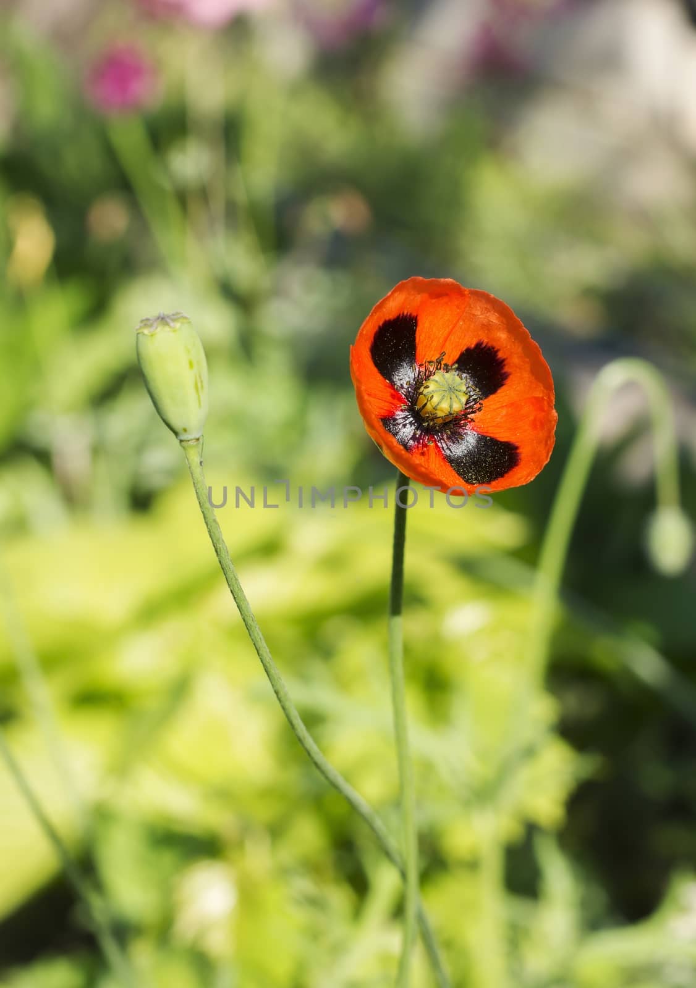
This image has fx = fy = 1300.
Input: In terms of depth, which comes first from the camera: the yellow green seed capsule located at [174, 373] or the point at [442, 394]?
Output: The yellow green seed capsule located at [174, 373]
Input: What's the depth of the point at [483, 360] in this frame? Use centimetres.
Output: 28.7 centimetres
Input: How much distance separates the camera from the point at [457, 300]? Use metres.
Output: 0.279 metres
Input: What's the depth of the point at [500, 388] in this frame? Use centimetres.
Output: 28.5 centimetres
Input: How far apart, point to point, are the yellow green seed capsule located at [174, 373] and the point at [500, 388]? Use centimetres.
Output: 7.8 centimetres
